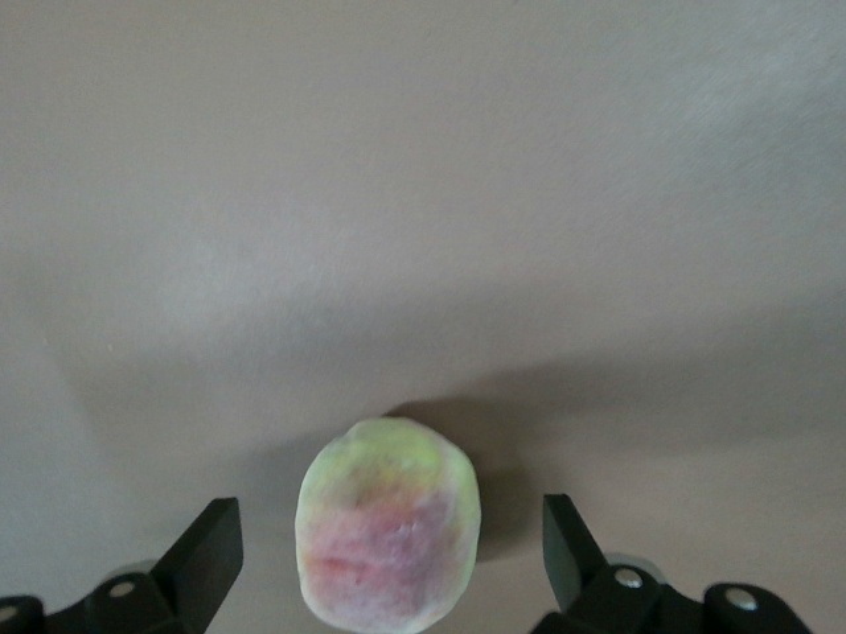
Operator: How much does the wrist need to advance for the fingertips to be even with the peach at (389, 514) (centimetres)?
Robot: 1.1 cm
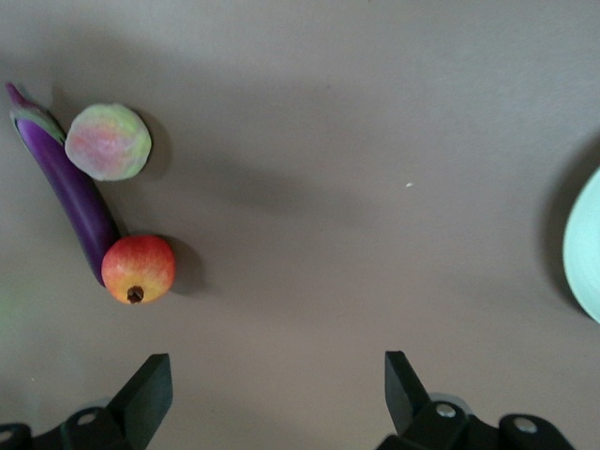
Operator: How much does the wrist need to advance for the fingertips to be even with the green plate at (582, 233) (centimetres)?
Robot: 15.1 cm
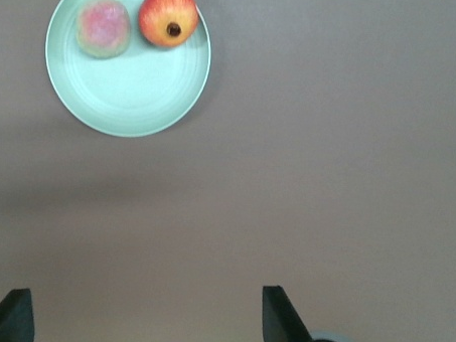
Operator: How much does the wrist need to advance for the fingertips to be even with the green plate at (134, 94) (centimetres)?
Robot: 40.8 cm
